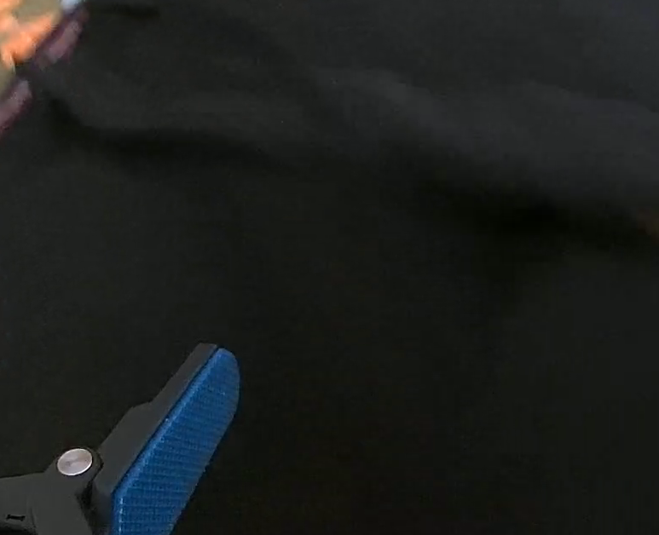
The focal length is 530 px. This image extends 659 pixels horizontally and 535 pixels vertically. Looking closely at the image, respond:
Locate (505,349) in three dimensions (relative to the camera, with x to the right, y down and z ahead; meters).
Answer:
(0.044, 0.022, 0.128)

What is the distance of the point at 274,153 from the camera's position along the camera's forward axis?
15.9 centimetres

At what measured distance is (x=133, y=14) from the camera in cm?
21.5

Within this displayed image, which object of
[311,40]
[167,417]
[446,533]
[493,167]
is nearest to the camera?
[167,417]

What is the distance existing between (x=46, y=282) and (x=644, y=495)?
184mm

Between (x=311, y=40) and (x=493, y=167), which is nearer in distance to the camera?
(x=493, y=167)

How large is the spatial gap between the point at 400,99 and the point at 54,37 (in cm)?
19.1

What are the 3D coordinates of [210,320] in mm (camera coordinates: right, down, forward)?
(-33, 15, 143)

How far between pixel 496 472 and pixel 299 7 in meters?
0.18

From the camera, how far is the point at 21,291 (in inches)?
6.19

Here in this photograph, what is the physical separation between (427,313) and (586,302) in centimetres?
4.3

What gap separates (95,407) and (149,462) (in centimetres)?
7.2

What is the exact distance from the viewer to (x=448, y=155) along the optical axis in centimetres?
14.1

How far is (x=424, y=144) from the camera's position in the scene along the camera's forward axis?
143mm

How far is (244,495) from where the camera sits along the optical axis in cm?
12.3

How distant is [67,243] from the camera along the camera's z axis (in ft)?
0.53

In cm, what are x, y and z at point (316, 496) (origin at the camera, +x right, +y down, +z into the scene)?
(-0.5, 5.5, 12.0)

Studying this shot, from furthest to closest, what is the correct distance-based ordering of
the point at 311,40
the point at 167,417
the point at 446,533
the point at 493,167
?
the point at 311,40
the point at 493,167
the point at 446,533
the point at 167,417

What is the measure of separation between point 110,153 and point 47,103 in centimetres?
5.2

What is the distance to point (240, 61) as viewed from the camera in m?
0.18

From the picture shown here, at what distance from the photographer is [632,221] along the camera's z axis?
13.6 cm

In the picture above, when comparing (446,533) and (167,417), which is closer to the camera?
(167,417)

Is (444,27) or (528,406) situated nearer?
(528,406)
